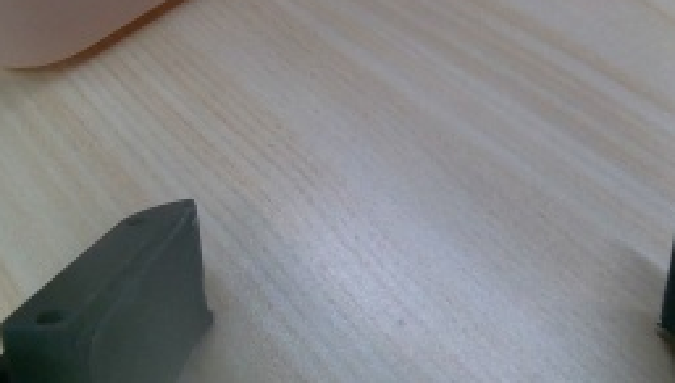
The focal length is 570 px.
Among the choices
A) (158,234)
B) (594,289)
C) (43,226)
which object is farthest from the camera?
(43,226)

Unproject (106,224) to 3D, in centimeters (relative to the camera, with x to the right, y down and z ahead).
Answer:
(-6.0, 0.9, 15.4)

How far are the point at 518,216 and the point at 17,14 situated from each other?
0.479ft

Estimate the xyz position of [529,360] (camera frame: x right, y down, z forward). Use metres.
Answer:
(0.042, 0.037, 0.122)

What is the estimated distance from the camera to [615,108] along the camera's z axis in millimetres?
149

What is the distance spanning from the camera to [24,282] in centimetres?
14.9

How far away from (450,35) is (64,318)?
0.13 meters

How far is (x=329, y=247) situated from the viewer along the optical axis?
0.14 metres

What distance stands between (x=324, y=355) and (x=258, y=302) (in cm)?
2.1

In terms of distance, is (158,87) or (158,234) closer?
(158,234)

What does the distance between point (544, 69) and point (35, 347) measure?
0.461ft

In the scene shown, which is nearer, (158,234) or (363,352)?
(158,234)

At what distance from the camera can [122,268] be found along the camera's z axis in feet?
0.26

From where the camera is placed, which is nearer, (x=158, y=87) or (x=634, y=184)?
(x=634, y=184)

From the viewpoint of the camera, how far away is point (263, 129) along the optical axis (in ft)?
0.53

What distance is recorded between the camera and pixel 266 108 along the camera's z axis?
0.16m

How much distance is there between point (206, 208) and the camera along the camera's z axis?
15.2 centimetres

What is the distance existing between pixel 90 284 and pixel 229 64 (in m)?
0.11

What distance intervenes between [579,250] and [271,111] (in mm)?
90

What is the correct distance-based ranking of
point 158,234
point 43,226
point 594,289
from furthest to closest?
1. point 43,226
2. point 594,289
3. point 158,234

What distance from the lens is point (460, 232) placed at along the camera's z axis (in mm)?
138

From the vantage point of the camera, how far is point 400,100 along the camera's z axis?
6.27 inches

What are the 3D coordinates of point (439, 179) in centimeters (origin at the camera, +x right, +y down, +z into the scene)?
(2.7, -0.3, 14.6)
